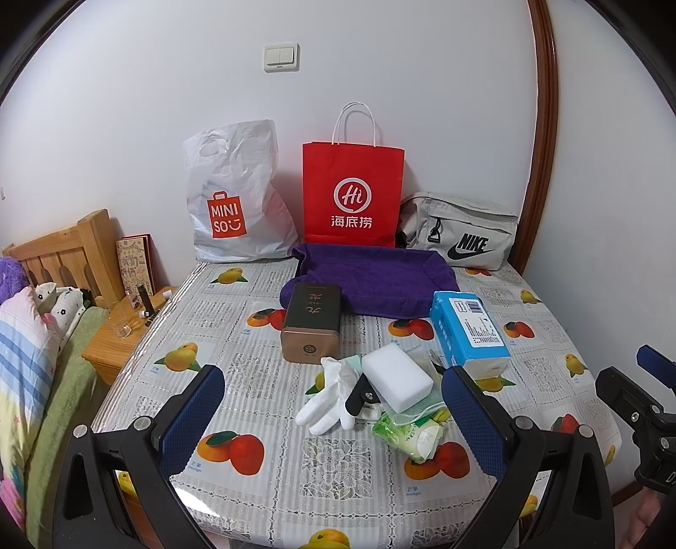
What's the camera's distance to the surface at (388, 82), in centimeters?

49.6 centimeters

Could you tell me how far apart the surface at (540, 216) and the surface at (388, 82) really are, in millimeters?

629 millimeters

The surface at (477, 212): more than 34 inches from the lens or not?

no

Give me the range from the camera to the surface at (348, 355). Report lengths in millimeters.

387 millimeters

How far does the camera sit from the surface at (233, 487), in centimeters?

20.9 centimeters

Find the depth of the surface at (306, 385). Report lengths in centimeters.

33.9 centimeters

